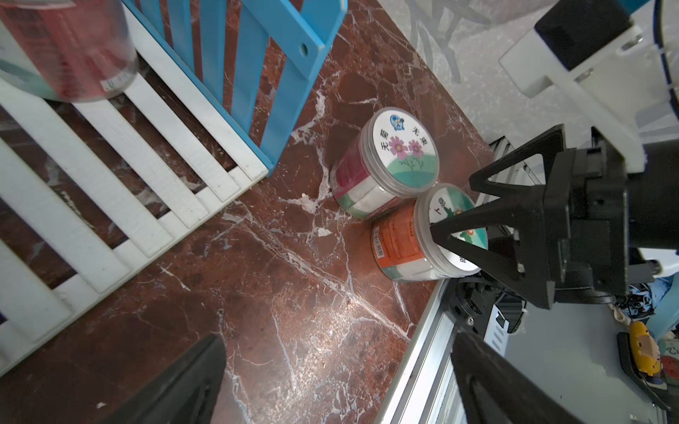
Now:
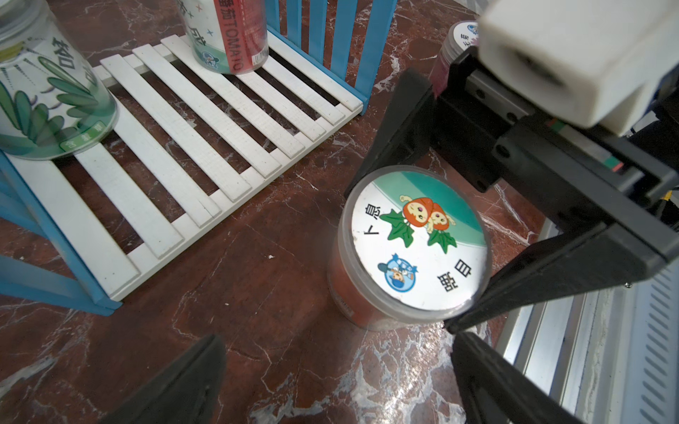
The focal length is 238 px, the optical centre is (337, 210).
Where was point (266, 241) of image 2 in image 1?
[95, 382]
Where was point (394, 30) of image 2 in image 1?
[328, 55]
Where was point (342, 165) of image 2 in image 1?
[229, 251]
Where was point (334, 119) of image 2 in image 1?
[224, 194]
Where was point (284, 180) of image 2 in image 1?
[140, 278]
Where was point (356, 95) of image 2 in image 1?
[261, 158]
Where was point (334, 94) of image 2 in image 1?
[231, 151]
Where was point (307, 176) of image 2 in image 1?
[178, 270]
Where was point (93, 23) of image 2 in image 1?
out of view
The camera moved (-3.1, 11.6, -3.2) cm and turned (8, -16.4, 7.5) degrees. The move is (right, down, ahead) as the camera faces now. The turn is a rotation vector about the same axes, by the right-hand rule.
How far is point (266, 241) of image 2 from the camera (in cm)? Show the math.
In image 1: (95, 382)
Lens distortion: small, but non-square pixels can throw off triangulation
Depth ≈ 20.2 cm
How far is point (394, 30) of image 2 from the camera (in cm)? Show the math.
In image 1: (328, 55)
Lens distortion: small, but non-square pixels can throw off triangulation
Depth ≈ 39.4 cm
